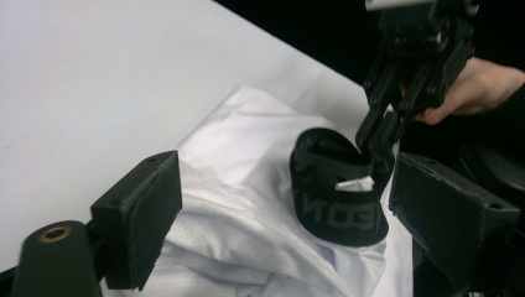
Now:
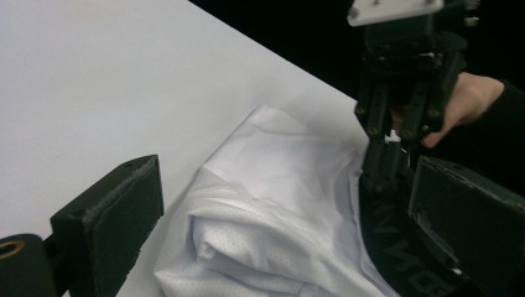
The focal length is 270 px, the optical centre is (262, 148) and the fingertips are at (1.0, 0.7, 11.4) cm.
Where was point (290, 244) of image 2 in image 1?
[252, 234]
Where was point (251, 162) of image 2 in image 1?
[226, 146]
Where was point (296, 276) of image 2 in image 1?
[261, 266]
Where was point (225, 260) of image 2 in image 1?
[186, 253]
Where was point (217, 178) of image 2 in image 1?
[184, 165]
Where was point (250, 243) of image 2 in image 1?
[211, 234]
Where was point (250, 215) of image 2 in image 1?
[209, 205]
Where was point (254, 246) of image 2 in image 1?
[215, 237]
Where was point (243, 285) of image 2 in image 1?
[207, 278]
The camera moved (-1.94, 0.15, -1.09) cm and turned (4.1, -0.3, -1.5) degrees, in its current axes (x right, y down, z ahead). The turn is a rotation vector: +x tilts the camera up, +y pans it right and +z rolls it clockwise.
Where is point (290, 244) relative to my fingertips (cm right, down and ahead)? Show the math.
Match in image 1: (252, 234)
Lens distortion: small
Corrected for the turn = (252, 234) rotated by (-4.1, 0.3, 1.5) degrees = (251, 256)
Parallax in x = 251 - 290 = -39 px
Pixels from centre = 251 - 262 = -11 px
Depth = (focal length * move right - pixels from centre * move ahead) / parallax = (270 * (-1.94) - (-11) * (-1.09)) / (-39) = (-523.8 - 11.99) / (-39) = -535.79 / (-39) = 13.7 cm
Right of the camera = (x - centre x) * depth / focal length = (290 - 262) * 13.7 / 270 = 1.4 cm
Down from the camera = (y - centre y) * depth / focal length = (244 - 148) * 13.7 / 270 = 4.9 cm
Offset = (right, down, depth) - fingertips = (1.4, 4.9, 13.7) - (1.0, 0.7, 11.4) = (0.4, 4.2, 2.3) cm
Would closing now pinch that exact spot? no
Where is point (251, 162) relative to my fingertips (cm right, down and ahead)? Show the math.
Match in image 1: (226, 146)
Lens distortion: small
Corrected for the turn = (226, 146) rotated by (-4.1, 0.3, 1.5) degrees = (227, 164)
Parallax in x = 227 - 251 = -24 px
Pixels from centre = 227 - 262 = -35 px
Depth = (focal length * move right - pixels from centre * move ahead) / parallax = (270 * (-1.94) - (-35) * (-1.09)) / (-24) = (-523.8 - 38.15) / (-24) = -561.95 / (-24) = 23.4 cm
Right of the camera = (x - centre x) * depth / focal length = (251 - 262) * 23.4 / 270 = -1.0 cm
Down from the camera = (y - centre y) * depth / focal length = (162 - 148) * 23.4 / 270 = 1.2 cm
Offset = (right, down, depth) - fingertips = (-1.0, 1.2, 23.4) - (1.0, 0.7, 11.4) = (-2.0, 0.5, 12.0) cm
Would closing now pinch that exact spot? no
